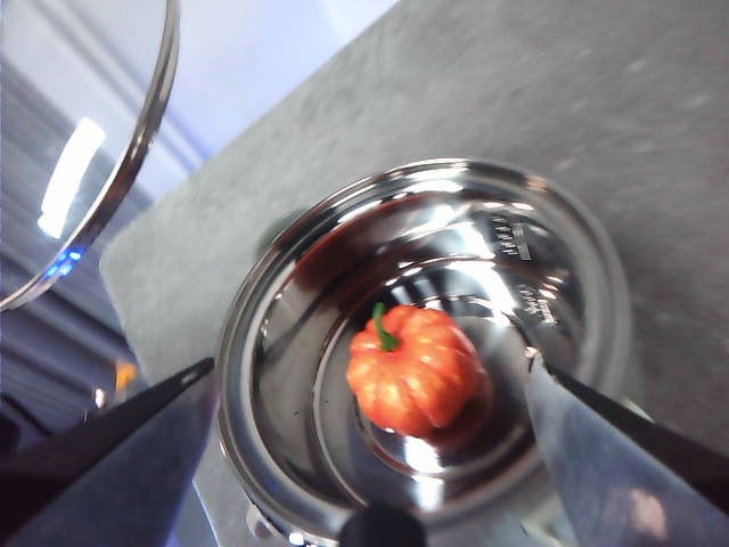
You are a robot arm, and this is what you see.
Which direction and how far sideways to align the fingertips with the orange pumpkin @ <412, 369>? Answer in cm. Right by 2.3cm.
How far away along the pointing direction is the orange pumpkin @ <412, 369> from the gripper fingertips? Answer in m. 0.144m.
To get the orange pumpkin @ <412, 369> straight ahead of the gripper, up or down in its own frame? Down.
